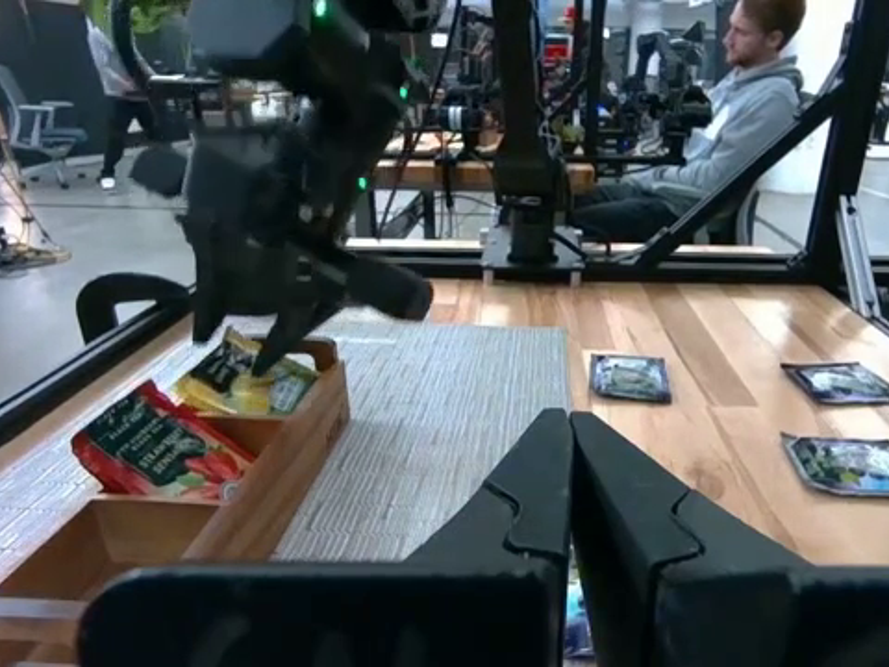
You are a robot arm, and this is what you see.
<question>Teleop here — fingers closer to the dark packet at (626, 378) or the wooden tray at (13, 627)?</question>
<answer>wooden tray</answer>
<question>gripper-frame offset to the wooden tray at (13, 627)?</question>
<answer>left 19.2 cm, then down 11.4 cm, then forward 6.6 cm</answer>
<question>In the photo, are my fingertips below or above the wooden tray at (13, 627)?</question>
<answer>above</answer>
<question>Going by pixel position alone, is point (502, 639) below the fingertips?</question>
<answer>yes</answer>
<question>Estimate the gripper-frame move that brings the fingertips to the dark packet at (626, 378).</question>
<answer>right 7.7 cm, then down 15.3 cm, then forward 37.4 cm</answer>
